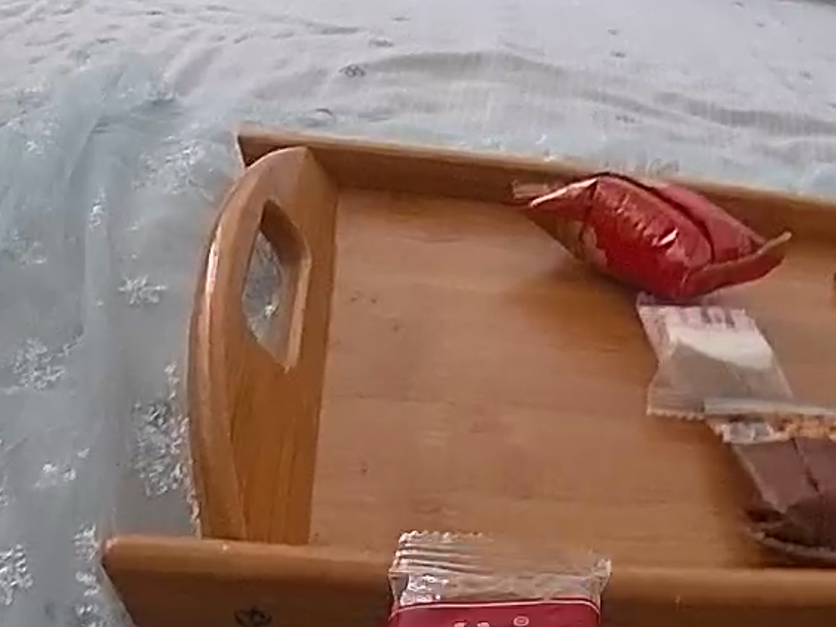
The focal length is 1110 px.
The red snack bag at x=679, y=248, length end to end?
[a] 5.1 cm
[b] 7.9 cm

b

